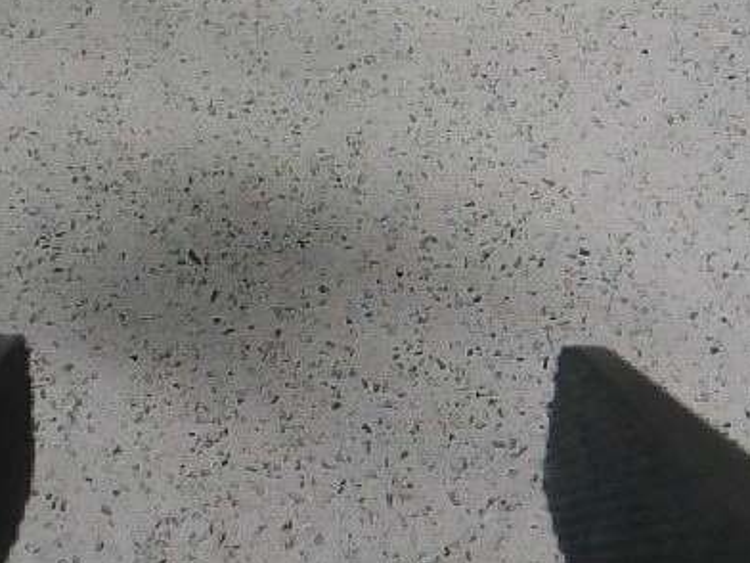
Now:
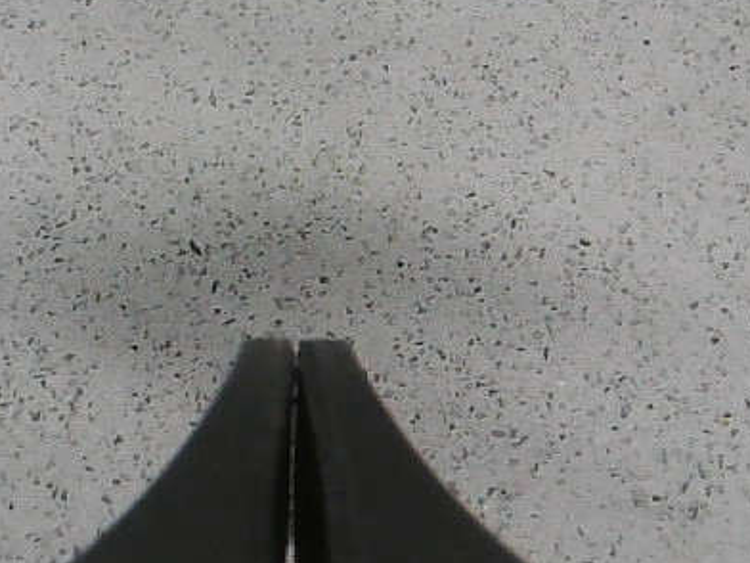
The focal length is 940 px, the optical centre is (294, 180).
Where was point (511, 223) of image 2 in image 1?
[511, 232]
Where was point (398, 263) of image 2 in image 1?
[398, 272]
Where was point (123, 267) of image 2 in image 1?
[122, 276]
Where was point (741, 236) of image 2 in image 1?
[740, 245]
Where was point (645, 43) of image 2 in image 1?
[644, 52]
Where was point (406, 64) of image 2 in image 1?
[405, 73]
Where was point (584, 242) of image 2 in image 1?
[583, 251]
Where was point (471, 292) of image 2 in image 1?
[471, 301]
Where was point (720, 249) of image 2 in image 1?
[719, 259]
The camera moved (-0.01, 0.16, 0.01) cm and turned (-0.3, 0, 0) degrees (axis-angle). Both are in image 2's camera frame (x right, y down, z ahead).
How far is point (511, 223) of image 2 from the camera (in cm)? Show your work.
In image 1: (511, 232)
Lens distortion: small
Corrected for the turn = (511, 232) rotated by (0.3, 0, 0) degrees = (511, 227)
Disparity in y = 227 - 223 = 4 px, too small to triangulate
Depth by eye ≈ 28.9 cm
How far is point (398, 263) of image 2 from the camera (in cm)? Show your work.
In image 1: (398, 272)
Lens distortion: small
Corrected for the turn = (398, 272) rotated by (0.3, 0, 0) degrees = (398, 267)
Disparity in y = 267 - 263 = 4 px, too small to triangulate
Depth by eye ≈ 28.4 cm
